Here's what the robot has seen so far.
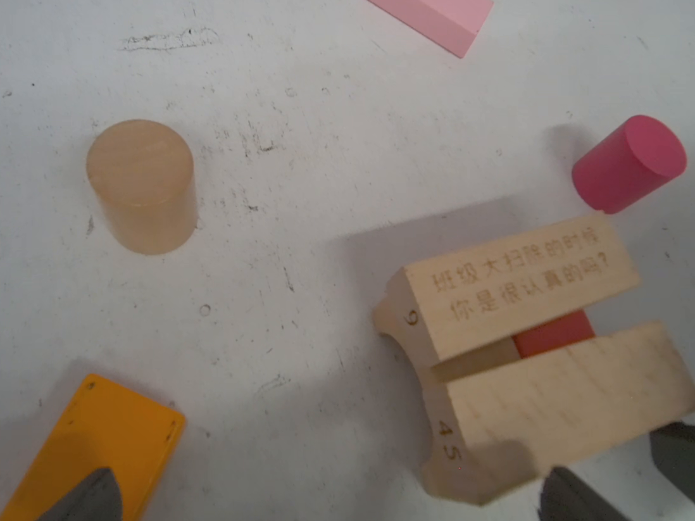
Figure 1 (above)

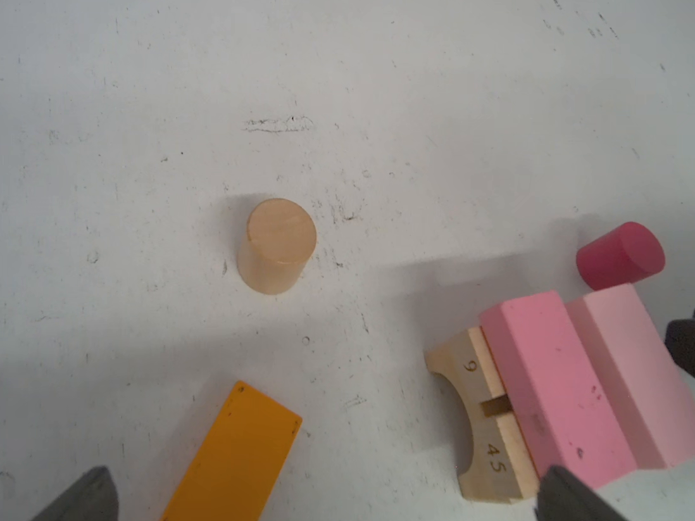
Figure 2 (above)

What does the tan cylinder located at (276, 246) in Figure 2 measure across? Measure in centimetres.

2.8cm.

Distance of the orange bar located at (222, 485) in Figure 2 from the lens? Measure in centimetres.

14.3cm.

